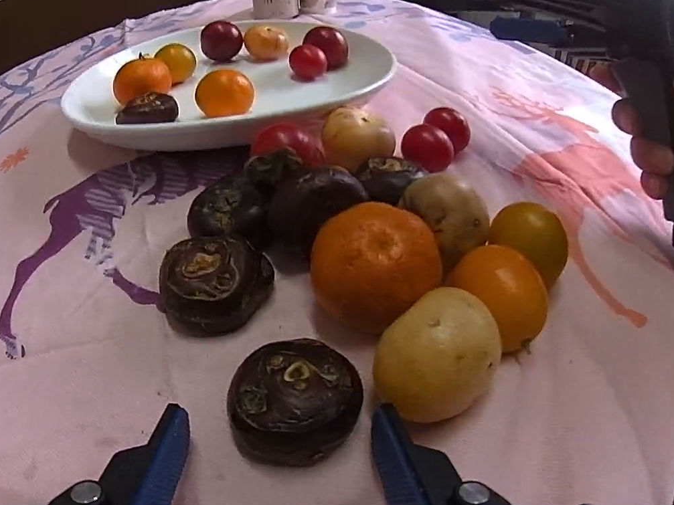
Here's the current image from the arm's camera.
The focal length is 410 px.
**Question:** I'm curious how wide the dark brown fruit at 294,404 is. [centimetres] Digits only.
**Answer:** 4.0

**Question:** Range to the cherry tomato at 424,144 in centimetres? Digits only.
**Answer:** 20.3

